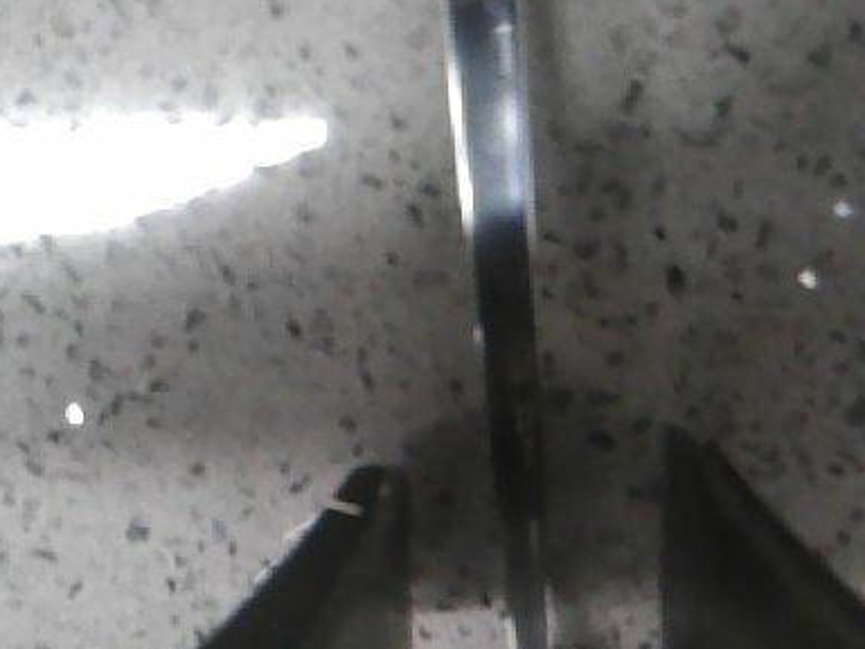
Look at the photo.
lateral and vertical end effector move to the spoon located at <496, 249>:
6 millimeters left / 29 millimeters up.
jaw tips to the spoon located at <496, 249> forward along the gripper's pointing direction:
12 millimeters.
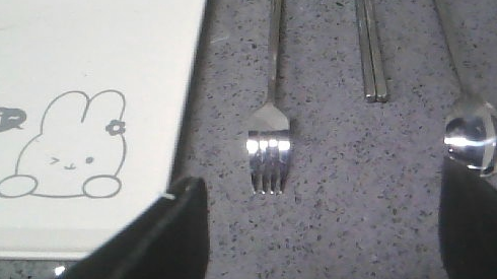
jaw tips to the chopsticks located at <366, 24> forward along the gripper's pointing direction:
243 millimeters.
